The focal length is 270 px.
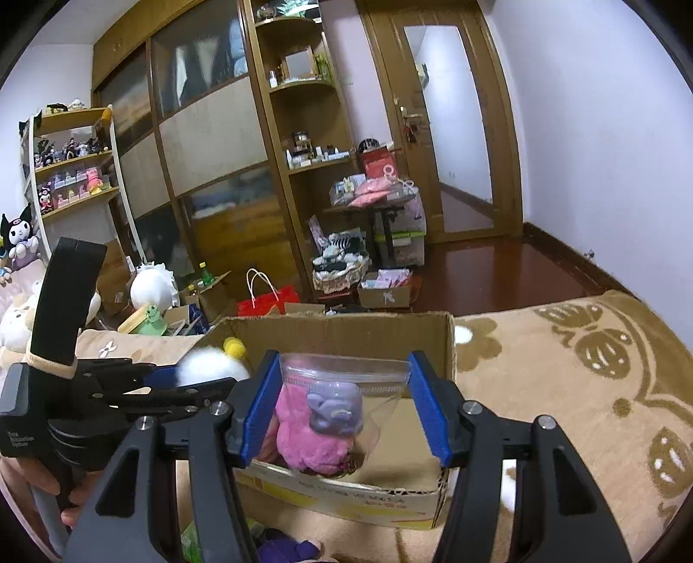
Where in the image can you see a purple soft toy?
(335, 409)

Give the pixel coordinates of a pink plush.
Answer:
[303, 429]

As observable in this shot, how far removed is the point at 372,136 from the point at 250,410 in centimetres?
178.7

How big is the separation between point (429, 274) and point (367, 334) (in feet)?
4.44

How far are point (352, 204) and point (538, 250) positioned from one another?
135.7cm

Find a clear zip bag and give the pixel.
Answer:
[346, 373]

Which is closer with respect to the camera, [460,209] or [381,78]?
[381,78]

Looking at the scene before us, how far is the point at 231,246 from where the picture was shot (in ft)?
4.73

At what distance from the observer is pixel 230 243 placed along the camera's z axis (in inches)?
56.52

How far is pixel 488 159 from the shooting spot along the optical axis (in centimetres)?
150.5

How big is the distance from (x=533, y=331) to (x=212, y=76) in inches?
64.71

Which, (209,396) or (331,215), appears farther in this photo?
(331,215)

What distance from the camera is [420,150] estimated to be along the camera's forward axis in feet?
5.05

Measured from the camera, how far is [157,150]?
1126 millimetres

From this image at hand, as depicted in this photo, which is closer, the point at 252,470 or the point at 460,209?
the point at 252,470

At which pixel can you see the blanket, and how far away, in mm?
(563,390), 191 mm

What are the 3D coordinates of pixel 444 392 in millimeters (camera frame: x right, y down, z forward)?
(34, 36, 84)

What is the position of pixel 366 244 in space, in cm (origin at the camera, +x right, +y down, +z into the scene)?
(11.7, -24.5, 149.6)

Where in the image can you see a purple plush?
[286, 550]

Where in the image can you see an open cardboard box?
[338,325]

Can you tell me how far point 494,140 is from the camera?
1.43 m

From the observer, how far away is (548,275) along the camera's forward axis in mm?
1191

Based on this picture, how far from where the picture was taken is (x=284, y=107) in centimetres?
112.1
